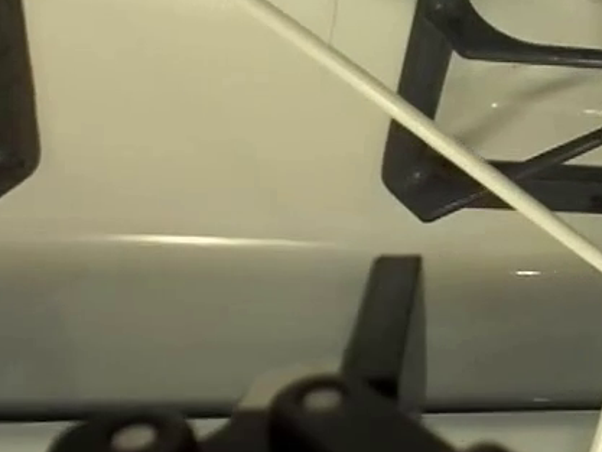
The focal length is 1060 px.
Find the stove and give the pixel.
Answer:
[207, 110]

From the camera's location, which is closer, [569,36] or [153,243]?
[569,36]

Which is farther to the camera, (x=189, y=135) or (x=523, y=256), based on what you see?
(x=523, y=256)

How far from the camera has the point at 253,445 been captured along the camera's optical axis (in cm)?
11.9

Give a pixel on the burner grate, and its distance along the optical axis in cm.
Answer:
(581, 54), 39.2 cm

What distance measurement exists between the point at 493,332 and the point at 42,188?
21.9 cm

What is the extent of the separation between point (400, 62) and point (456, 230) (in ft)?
0.373

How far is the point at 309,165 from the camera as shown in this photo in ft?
1.564

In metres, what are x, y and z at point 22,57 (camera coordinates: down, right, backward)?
(-0.064, -0.102, -0.423)

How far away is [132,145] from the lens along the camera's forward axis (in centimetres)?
46.7

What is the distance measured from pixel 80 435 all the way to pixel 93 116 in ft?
1.148

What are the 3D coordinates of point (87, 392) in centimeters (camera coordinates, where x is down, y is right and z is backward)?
(7.4, -9.3, -51.5)

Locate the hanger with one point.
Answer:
(508,189)

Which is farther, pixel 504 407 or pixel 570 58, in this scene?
pixel 504 407

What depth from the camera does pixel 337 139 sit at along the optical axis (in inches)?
18.26

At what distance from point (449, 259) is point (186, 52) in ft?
0.586

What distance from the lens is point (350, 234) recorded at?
514 millimetres

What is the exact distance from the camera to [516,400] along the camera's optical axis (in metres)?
0.506

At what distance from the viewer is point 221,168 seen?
1.569 feet

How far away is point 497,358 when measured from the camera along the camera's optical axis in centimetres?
51.9
